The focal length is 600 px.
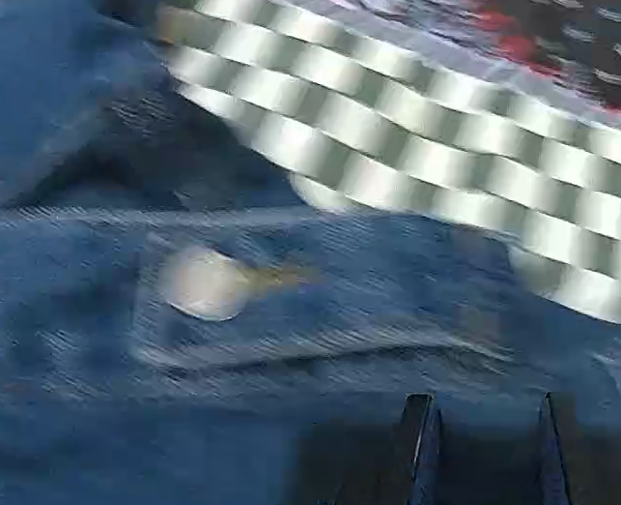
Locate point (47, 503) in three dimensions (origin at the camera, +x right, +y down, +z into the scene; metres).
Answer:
(-0.068, 0.058, 0.125)

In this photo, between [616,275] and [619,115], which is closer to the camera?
[616,275]

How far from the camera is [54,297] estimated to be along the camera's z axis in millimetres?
140

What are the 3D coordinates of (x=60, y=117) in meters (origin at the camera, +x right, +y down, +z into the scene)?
(-0.068, -0.034, 0.145)

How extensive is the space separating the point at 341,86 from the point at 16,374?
13.1 centimetres

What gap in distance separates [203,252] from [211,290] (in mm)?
11

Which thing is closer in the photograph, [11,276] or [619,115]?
[11,276]

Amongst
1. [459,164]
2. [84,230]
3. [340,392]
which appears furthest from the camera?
[459,164]

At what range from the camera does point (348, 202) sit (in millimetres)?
180

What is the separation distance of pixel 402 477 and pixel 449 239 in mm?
67

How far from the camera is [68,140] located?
0.144m

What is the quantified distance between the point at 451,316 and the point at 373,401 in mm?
26

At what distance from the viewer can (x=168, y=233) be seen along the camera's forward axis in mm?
148

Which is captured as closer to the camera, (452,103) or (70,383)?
(70,383)

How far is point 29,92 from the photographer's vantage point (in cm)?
15.0

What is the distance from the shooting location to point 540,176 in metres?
0.181

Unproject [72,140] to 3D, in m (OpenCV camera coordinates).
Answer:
(-0.063, -0.028, 0.143)

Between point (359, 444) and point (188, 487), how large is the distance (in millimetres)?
40

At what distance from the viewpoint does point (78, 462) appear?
12.8 centimetres

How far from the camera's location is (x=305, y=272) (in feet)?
0.449

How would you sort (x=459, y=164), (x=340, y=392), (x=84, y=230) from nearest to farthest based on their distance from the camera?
(x=340, y=392)
(x=84, y=230)
(x=459, y=164)

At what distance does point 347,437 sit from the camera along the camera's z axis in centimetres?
12.3
